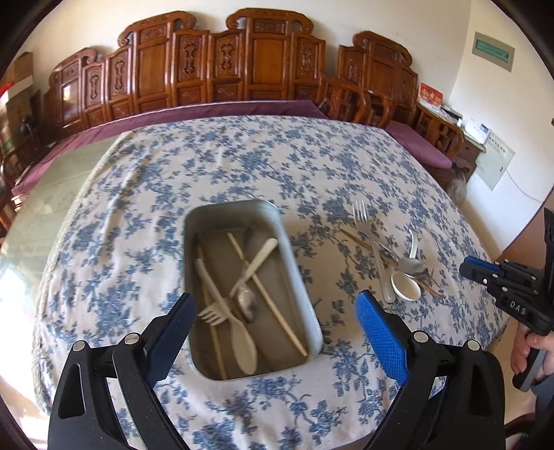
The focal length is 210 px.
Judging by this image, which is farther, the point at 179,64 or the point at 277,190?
the point at 179,64

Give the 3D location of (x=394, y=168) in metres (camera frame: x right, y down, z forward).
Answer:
(0.329, -0.189, 0.508)

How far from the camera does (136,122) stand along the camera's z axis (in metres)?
0.851

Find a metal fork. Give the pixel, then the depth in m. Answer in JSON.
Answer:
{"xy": [362, 215], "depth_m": 0.365}

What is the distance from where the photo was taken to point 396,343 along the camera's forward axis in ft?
0.225

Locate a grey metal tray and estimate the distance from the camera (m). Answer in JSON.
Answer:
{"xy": [294, 263], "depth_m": 0.226}

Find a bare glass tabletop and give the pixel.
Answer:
(45, 194)

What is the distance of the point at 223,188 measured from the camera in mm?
371

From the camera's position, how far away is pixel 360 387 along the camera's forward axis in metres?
0.186

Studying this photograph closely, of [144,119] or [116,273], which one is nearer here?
[116,273]

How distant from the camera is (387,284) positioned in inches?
10.96

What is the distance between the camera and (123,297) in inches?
8.76

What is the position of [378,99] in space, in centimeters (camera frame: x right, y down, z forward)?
(48.3, -64.8, 77.7)

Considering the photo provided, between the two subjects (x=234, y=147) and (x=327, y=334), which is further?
(x=234, y=147)

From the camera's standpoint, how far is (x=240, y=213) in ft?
0.950

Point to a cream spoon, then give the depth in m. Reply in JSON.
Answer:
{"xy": [242, 343], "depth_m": 0.210}

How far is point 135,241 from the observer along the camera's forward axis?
0.913 feet

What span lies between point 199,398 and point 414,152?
1.209 meters

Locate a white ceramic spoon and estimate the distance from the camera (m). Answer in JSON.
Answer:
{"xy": [405, 286], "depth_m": 0.255}

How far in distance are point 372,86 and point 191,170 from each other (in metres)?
1.406

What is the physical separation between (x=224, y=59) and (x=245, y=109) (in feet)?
1.340

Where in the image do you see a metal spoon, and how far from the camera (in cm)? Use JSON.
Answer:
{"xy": [414, 267], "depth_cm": 27.0}

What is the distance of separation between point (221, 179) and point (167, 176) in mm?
120
